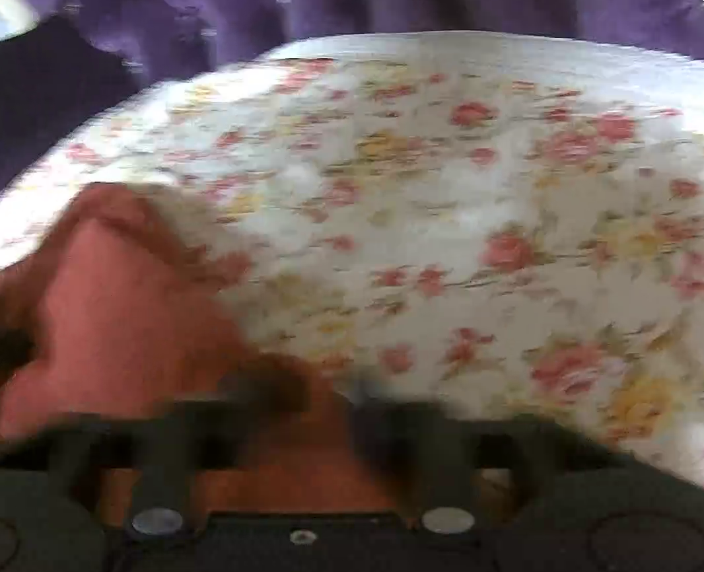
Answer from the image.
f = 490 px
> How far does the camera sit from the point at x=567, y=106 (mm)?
252
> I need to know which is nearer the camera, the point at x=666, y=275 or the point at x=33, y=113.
point at x=666, y=275
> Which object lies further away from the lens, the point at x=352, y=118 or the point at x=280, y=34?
point at x=280, y=34
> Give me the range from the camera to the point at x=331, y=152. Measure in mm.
300
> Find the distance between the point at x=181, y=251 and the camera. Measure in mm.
284
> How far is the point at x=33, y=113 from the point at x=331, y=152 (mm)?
415
